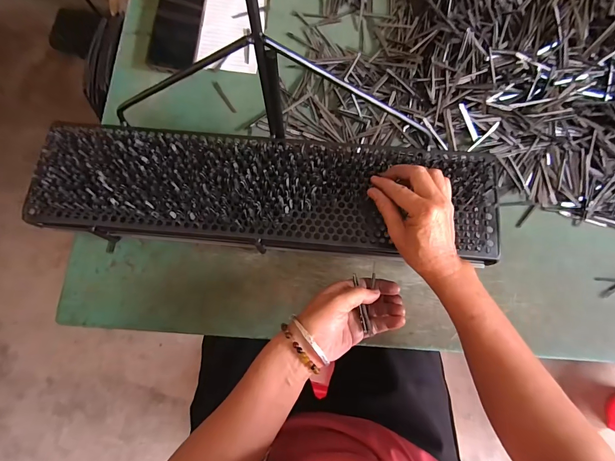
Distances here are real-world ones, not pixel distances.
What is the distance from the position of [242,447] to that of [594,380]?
1.227 meters

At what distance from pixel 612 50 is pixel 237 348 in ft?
2.327

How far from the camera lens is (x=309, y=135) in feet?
1.687

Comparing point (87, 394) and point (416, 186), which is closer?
point (416, 186)

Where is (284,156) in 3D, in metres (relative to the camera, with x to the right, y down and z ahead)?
(-0.030, -0.097, 0.426)

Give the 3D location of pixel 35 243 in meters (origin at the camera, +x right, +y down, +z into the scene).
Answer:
(-0.941, 0.046, 1.133)

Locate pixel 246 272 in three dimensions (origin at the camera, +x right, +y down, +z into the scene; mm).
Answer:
(-88, 60, 468)

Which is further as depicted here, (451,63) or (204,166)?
(451,63)

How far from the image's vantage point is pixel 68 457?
38.20 inches

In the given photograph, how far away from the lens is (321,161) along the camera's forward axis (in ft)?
1.386

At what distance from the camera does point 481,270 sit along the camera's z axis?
47.7cm

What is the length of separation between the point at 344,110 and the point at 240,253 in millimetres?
279

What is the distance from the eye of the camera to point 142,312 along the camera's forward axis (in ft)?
1.533

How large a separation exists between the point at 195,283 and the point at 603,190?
2.022 feet

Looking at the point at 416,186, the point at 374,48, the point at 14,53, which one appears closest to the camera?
the point at 416,186

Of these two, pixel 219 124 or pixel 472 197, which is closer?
pixel 472 197

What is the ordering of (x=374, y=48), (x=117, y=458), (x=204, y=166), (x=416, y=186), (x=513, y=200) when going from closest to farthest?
(x=416, y=186) < (x=204, y=166) < (x=513, y=200) < (x=374, y=48) < (x=117, y=458)

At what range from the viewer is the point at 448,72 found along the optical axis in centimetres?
51.0

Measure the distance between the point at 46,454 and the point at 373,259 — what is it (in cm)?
126.0

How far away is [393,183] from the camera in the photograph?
1.205ft

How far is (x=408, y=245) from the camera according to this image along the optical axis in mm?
356

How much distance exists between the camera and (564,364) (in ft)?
3.380

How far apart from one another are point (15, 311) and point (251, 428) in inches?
47.31
